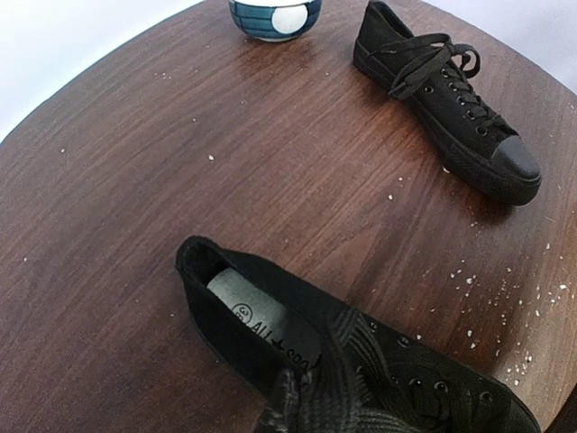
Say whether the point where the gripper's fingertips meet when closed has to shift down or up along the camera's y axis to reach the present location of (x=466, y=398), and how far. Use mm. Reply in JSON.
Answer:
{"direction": "down", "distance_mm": 39}

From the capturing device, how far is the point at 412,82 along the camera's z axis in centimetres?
23.1

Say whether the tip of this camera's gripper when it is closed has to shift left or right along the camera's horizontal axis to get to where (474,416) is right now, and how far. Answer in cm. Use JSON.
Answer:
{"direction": "right", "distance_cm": 9.4}

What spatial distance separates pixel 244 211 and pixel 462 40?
0.44 meters

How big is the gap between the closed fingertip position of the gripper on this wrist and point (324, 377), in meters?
0.01

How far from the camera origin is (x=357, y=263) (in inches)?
8.22

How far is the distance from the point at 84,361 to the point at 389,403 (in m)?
0.20

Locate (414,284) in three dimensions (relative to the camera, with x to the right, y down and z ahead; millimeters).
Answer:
(84, 42, 203)

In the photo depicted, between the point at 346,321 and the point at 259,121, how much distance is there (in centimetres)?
19.8

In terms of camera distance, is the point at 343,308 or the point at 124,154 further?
the point at 124,154

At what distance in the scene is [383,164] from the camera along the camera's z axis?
0.25m

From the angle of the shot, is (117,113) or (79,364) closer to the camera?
(79,364)

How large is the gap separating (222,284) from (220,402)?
0.08 metres

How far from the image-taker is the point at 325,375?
8.6 centimetres

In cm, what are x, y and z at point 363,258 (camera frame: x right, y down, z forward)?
(4.8, 2.3, 21.1)

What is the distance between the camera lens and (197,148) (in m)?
0.25

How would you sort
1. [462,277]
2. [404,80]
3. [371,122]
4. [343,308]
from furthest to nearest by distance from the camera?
[371,122] → [404,80] → [462,277] → [343,308]

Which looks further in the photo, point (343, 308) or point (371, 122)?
point (371, 122)

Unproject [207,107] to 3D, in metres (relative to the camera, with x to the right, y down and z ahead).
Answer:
(-0.087, -0.116, 0.274)

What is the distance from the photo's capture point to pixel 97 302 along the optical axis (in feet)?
0.62

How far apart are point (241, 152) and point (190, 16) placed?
308mm

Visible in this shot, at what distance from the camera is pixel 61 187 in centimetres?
23.2

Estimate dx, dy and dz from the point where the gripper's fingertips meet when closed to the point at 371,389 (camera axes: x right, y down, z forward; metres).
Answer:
(0.035, 0.025, 0.035)

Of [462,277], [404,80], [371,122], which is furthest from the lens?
[371,122]

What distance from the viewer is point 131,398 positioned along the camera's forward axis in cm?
16.2

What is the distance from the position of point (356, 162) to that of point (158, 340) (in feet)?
0.67

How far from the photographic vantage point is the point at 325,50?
32.2 centimetres
